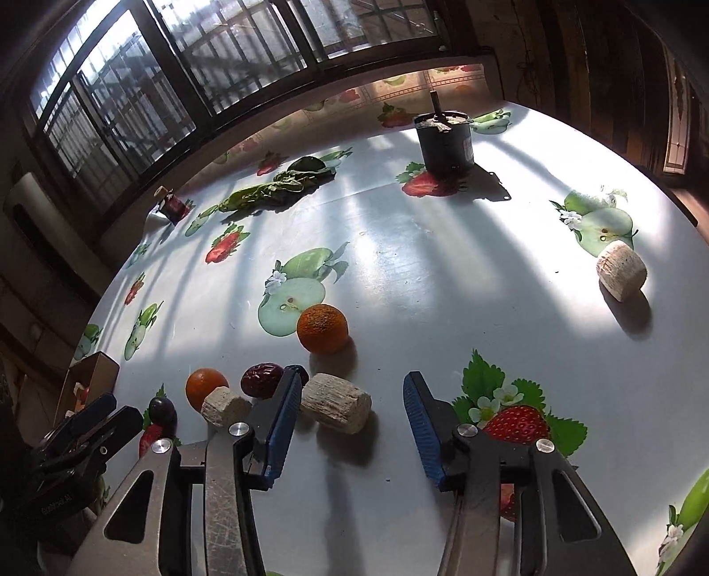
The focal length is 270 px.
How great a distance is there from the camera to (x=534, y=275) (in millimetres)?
150

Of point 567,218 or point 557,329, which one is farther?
point 567,218

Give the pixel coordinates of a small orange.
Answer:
(206, 387)

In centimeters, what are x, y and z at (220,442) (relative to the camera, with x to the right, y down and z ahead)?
(-3.9, 4.0, 6.7)

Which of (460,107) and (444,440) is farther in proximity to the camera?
(460,107)

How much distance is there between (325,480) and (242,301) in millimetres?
173

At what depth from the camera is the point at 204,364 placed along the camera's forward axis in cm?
20.6

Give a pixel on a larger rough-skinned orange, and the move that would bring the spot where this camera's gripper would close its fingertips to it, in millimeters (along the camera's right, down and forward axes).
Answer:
[322, 329], offset (-17, -23, 26)

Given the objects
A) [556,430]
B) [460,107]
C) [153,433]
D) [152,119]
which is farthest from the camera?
[152,119]

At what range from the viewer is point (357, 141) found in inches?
15.87

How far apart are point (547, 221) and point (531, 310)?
0.094m

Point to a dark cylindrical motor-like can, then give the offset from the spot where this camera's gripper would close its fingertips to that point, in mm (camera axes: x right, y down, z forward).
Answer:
[446, 142], offset (93, -198, 92)

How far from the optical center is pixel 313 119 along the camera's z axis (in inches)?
17.55

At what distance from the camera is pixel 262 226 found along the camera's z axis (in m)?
0.318

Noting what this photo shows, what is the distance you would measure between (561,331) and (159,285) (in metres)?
0.482

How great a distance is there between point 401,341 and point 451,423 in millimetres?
85

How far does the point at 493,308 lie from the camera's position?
0.149 metres

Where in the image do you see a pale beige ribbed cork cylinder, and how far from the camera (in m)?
(337, 407), 0.122 m

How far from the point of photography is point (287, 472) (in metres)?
0.131

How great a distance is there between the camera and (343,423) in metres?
0.119

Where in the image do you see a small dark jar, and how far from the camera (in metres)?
(173, 205), 0.535 metres

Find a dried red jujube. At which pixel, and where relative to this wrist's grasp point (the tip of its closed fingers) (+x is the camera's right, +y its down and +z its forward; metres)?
[262,380], offset (-0.055, 0.009, 0.028)

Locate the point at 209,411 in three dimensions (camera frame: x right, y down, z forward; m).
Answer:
(-0.085, 0.064, 0.140)
